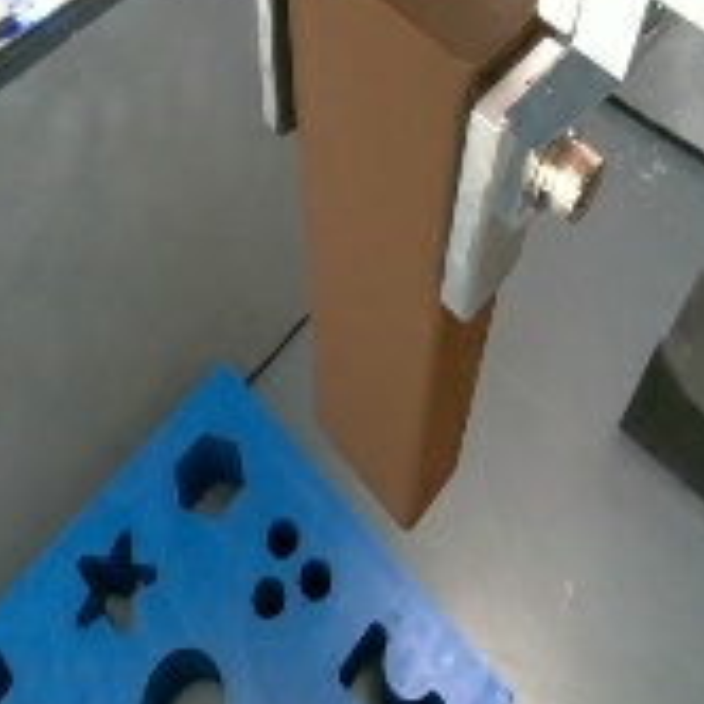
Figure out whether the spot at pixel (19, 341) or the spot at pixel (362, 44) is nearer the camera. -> spot at pixel (362, 44)
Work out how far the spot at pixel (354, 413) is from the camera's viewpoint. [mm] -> 215
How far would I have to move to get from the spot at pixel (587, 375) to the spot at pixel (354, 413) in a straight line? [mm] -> 319
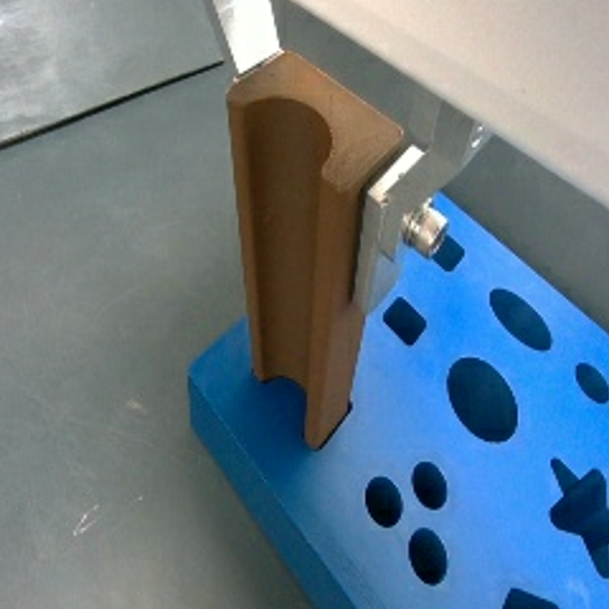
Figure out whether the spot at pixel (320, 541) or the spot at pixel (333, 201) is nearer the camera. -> spot at pixel (333, 201)
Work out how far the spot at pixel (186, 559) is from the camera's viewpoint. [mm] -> 211
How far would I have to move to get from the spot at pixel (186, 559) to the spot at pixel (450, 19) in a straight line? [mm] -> 218
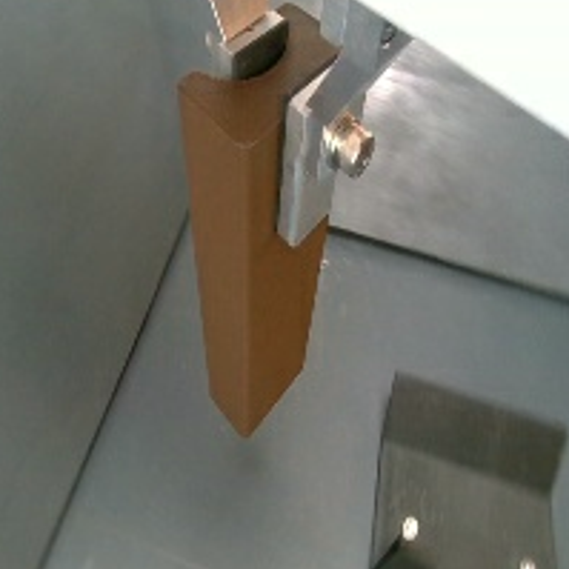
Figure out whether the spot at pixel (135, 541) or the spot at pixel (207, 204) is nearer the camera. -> spot at pixel (207, 204)
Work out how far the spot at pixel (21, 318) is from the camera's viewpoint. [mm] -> 290
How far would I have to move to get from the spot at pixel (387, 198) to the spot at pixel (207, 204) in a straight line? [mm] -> 310
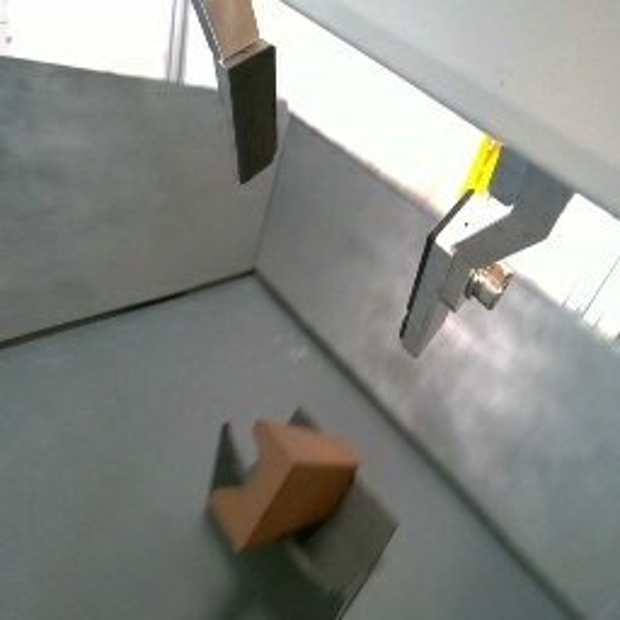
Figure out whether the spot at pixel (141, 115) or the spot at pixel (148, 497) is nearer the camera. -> spot at pixel (148, 497)
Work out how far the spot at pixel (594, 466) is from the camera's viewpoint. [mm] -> 380
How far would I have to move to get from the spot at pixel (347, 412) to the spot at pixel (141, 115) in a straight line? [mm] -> 366
